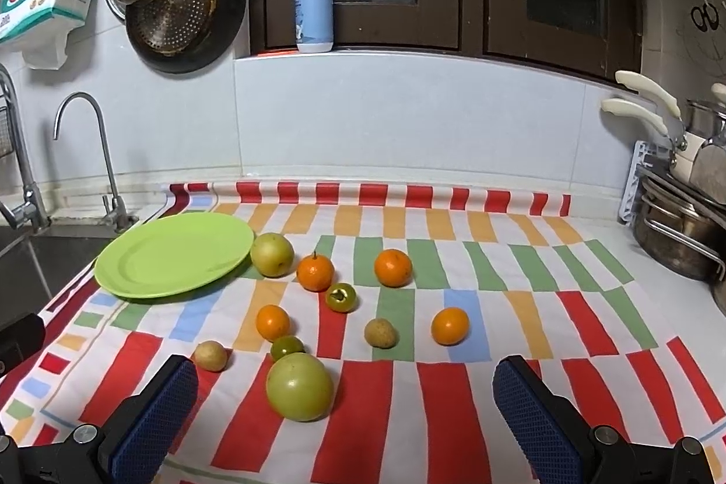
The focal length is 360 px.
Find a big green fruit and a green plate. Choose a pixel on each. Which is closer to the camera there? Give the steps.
Big green fruit: at (300, 387), depth ≈ 23.0 cm
Green plate: at (170, 255), depth ≈ 44.2 cm
Depths: 23.0 < 44.2
Answer: big green fruit
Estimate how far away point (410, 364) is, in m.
0.290
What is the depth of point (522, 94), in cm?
49.1
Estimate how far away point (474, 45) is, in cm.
51.8
